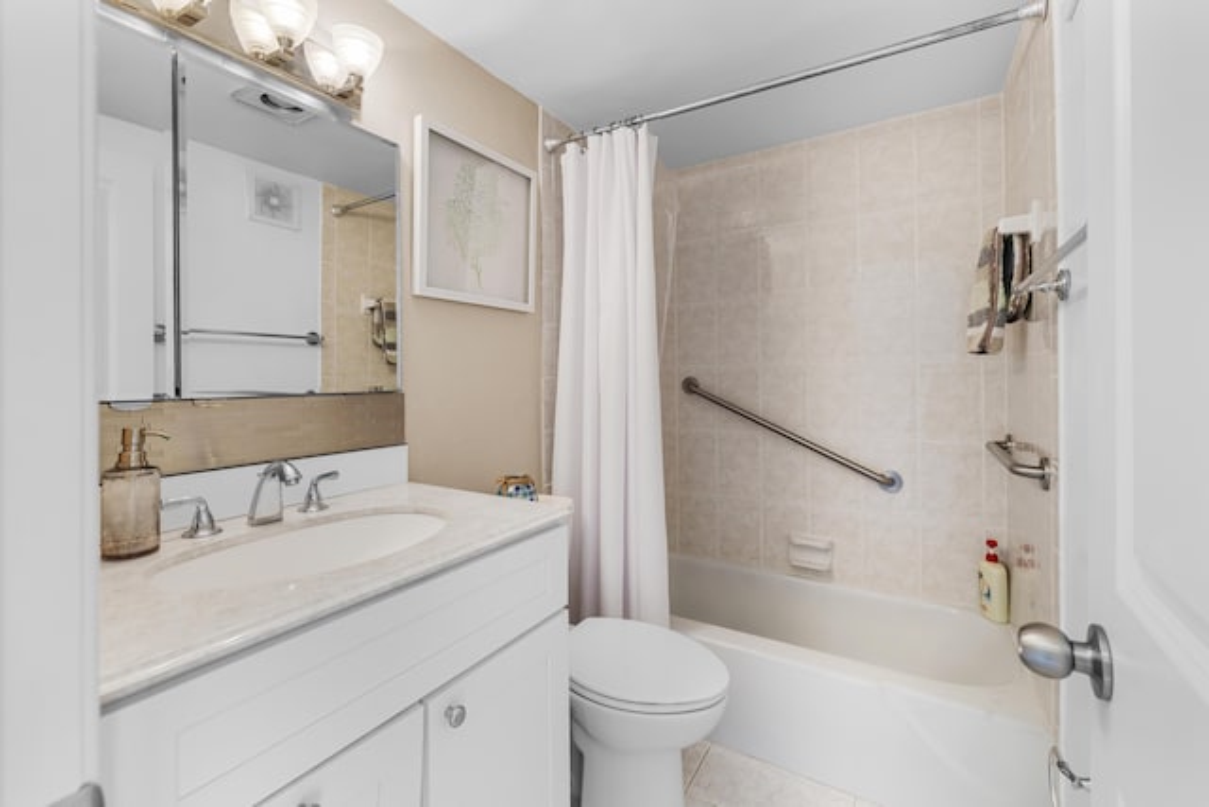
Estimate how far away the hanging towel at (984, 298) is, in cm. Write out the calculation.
Opposite edges: (988, 230), (988, 354)
Actual size ~ 36.6 cm
Apparent size = 354 - 230 = 124 px
Focal length ~ 530 px
Distance from the camera = focal length * actual size / apparent size = 530 * 36.6 / 124 = 156.4 cm
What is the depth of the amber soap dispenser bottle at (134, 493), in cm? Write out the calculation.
Opposite edges: (131, 426), (131, 558)
Actual size ~ 21.4 cm
Apparent size = 558 - 426 = 132 px
Distance from the camera = focal length * actual size / apparent size = 530 * 21.4 / 132 = 85.9 cm
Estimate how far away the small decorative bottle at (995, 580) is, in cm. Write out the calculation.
Opposite edges: (993, 538), (993, 621)
Actual size ~ 29.3 cm
Apparent size = 621 - 538 = 83 px
Distance from the camera = focal length * actual size / apparent size = 530 * 29.3 / 83 = 187.1 cm
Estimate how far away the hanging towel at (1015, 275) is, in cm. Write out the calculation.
Opposite edges: (1017, 232), (1017, 321)
Actual size ~ 24.6 cm
Apparent size = 321 - 232 = 89 px
Distance from the camera = focal length * actual size / apparent size = 530 * 24.6 / 89 = 146.5 cm
